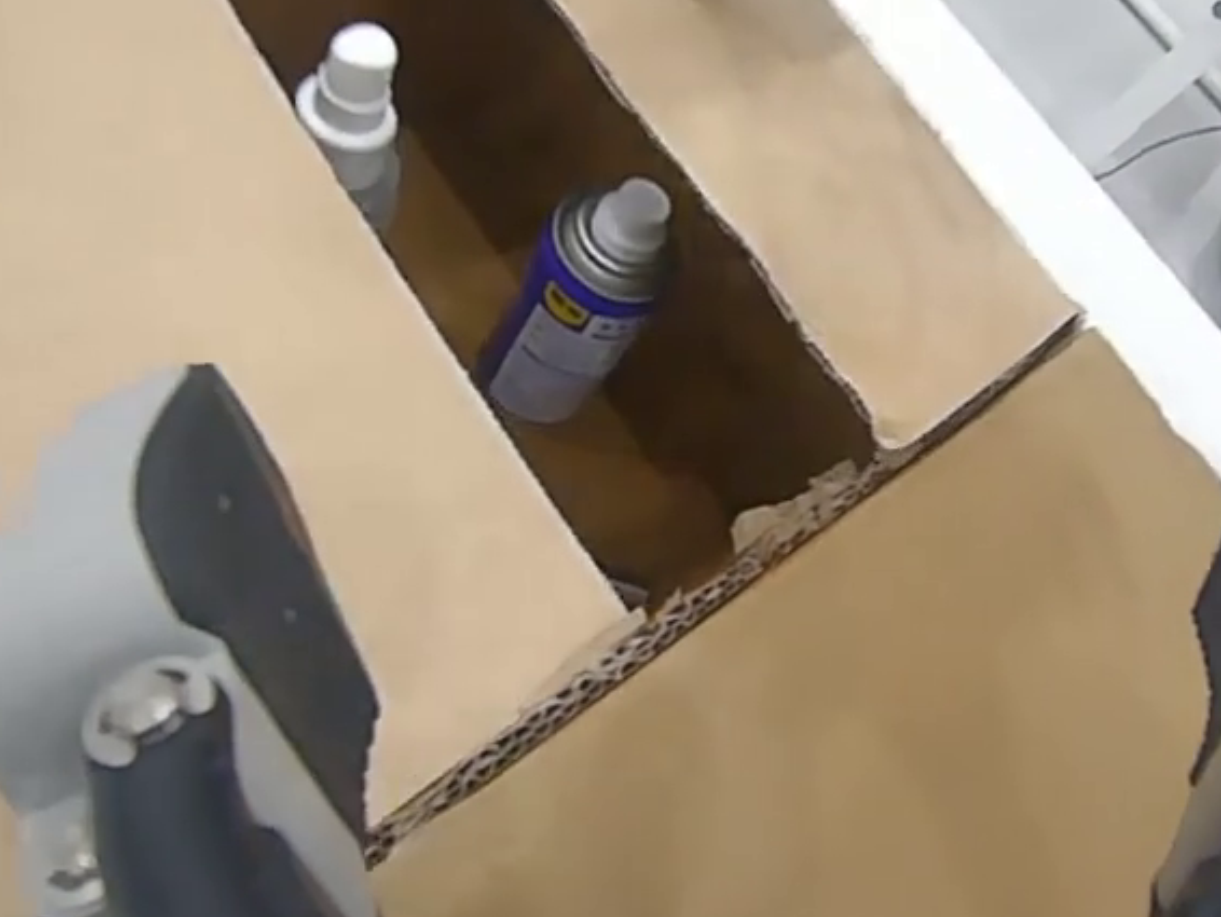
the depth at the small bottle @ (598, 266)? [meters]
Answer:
Looks like 0.312m.
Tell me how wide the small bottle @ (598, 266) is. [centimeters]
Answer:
3.9cm wide.
